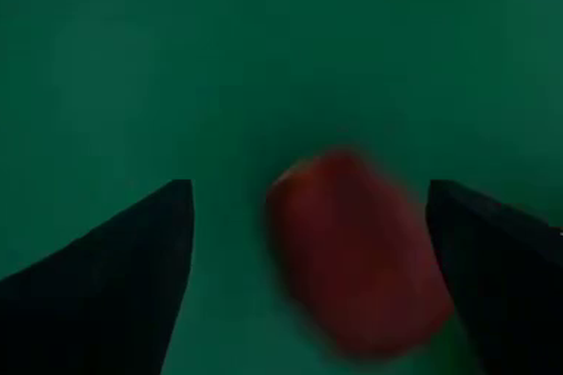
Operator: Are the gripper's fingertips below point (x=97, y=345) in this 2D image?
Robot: no
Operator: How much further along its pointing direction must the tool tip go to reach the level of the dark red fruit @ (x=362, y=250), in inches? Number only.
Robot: 1.9
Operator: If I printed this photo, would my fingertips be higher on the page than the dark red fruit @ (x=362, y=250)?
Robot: yes
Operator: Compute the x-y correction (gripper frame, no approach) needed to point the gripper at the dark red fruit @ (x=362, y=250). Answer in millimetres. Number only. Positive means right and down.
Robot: [22, 48]
